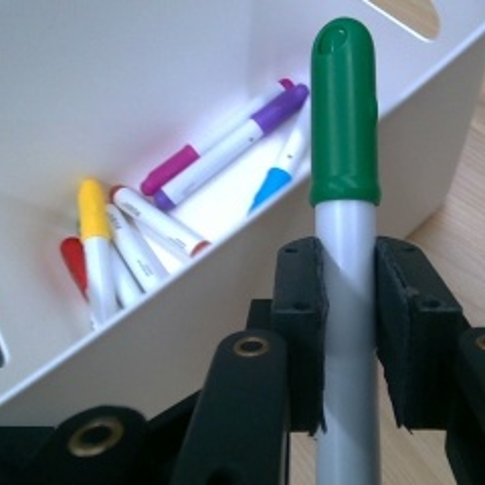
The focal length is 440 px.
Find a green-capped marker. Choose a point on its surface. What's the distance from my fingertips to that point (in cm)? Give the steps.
Where the fingertips would meet: at (343, 268), depth ≈ 11.2 cm
Green-capped marker: at (342, 49), depth ≈ 10.6 cm
Ahead = object depth - fingertip depth = 10.6 - 11.2 = -0.6 cm
Right of the fingertips ≈ -0.1 cm
Down from the fingertips ≈ -5.3 cm
Total distance = √(ahead² + right² + down²) = √((-0.6)² + (-0.1)² + (-5.3)²) = 5.3 cm
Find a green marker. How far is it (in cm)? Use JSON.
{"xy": [346, 188], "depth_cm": 9.7}
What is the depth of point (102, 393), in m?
0.153
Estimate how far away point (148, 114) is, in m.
0.290
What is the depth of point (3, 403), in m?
0.119
